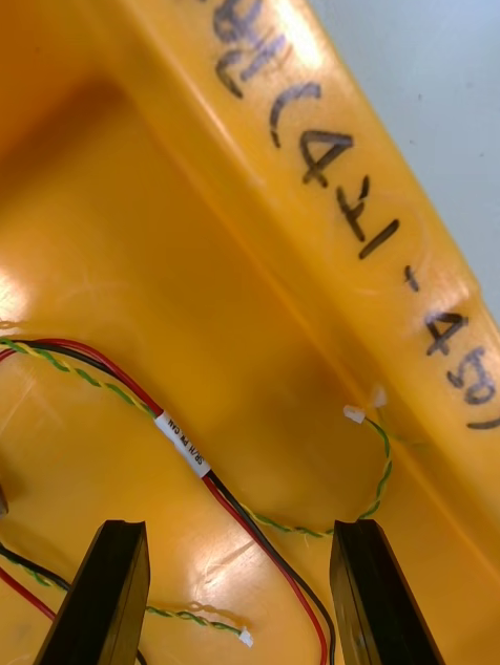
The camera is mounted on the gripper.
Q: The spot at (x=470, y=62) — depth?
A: I'd estimate 11.2cm.
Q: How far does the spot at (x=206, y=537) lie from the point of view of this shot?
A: About 13.7cm.
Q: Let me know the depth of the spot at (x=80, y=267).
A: That's 11.2cm.
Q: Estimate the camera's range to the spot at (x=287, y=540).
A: Maybe 14.0cm.
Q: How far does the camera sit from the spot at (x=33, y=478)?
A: About 12.6cm.
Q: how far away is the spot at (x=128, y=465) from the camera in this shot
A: 12.8cm or so.
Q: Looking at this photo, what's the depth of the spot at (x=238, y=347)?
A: It's about 12.2cm away.
